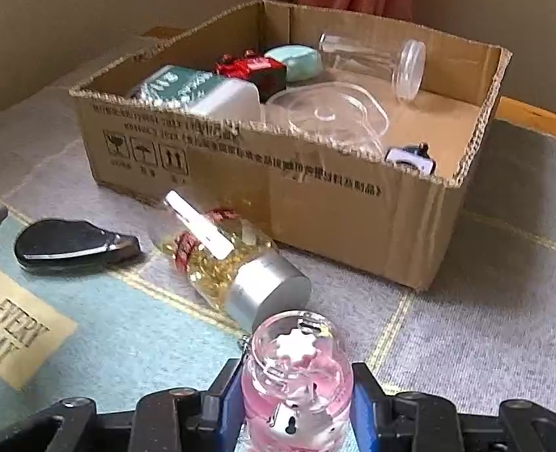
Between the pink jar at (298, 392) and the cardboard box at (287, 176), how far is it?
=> 152 mm
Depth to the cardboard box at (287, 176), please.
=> 253 mm
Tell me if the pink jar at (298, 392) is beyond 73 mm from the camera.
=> Yes
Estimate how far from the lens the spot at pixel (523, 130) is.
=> 406 mm
